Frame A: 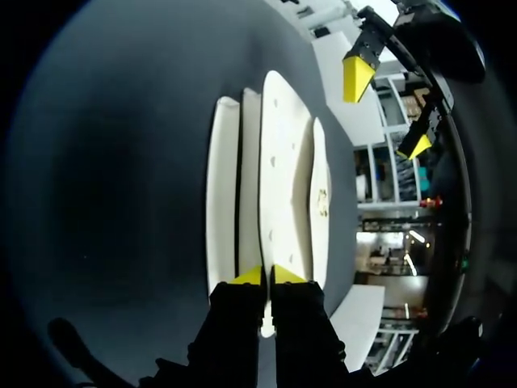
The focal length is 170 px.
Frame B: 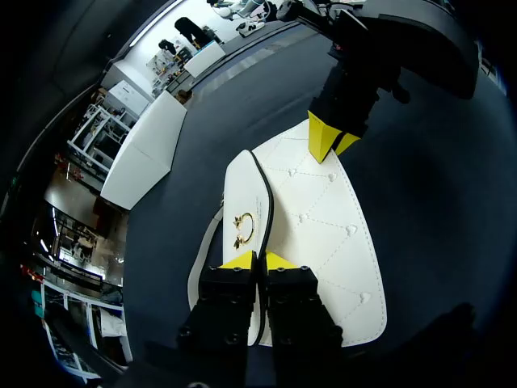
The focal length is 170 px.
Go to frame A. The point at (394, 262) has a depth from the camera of 267.7 centimetres.
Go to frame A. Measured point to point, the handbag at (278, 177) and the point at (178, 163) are 7.3 centimetres apart.
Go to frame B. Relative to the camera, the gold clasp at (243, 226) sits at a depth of 15.2 centimetres.
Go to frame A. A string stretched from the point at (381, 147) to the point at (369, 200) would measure 105.2 centimetres.
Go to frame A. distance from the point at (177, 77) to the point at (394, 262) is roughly 401.1 centimetres
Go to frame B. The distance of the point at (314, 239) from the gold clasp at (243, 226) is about 6.5 centimetres.
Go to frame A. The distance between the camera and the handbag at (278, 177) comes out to 11.3 centimetres.
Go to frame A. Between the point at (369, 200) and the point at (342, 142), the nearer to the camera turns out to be the point at (342, 142).
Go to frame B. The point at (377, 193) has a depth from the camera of 15.4 centimetres.
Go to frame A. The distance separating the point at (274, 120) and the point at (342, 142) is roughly 45.0 centimetres.
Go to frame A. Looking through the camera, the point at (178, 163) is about 11.0 centimetres away.
